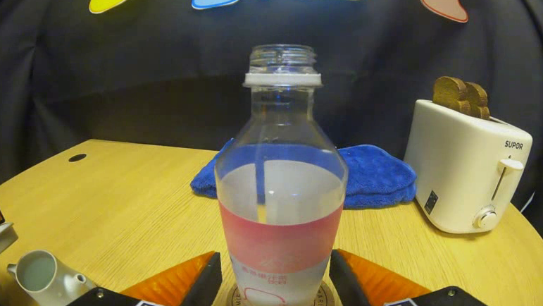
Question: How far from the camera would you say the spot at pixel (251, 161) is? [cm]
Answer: 8.5

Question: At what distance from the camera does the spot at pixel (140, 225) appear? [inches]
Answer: 9.6

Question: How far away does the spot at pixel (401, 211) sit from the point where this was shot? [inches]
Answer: 10.5

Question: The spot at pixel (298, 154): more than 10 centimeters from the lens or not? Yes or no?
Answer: no

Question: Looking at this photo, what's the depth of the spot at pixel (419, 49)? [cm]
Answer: 32.8

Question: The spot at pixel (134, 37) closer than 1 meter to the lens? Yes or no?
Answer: yes

